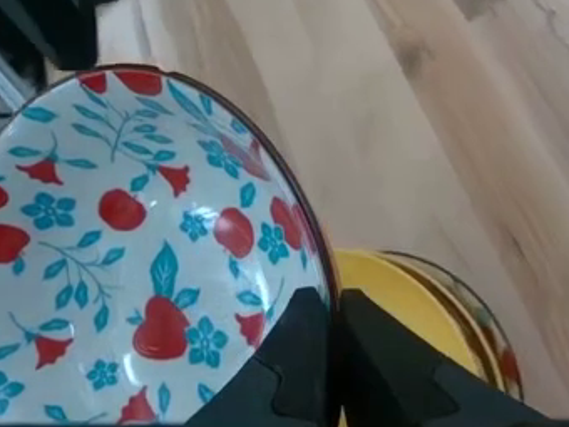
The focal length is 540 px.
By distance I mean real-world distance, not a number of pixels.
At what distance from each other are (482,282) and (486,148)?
0.069 m

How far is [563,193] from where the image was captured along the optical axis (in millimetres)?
257

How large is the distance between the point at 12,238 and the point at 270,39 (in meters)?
0.277

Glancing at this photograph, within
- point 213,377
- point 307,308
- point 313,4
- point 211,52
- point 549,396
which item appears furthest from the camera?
point 211,52

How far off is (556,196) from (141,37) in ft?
1.221

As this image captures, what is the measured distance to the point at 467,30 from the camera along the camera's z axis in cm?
30.3

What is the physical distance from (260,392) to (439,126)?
10.30 inches

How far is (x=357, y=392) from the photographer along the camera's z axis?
0.085 meters

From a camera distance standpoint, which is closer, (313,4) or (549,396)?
(549,396)

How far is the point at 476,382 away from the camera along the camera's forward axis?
0.068 metres

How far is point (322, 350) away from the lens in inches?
3.08

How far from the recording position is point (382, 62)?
0.331m

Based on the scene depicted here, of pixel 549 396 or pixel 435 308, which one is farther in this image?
pixel 549 396

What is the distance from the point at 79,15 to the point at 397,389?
13.3 cm

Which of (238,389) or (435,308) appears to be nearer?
(238,389)

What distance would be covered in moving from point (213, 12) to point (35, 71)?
0.254 metres

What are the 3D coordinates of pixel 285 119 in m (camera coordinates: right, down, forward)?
(0.001, -0.063, 0.365)

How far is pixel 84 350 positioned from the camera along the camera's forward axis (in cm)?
16.8

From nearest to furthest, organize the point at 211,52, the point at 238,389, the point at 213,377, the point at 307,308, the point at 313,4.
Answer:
1. the point at 238,389
2. the point at 307,308
3. the point at 213,377
4. the point at 313,4
5. the point at 211,52

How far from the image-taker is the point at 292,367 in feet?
0.235

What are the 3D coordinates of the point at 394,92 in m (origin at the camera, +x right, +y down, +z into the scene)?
(0.065, -0.071, 0.322)

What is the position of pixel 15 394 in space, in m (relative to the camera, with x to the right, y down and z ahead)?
(-0.079, 0.053, 0.158)

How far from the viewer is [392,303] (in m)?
0.194
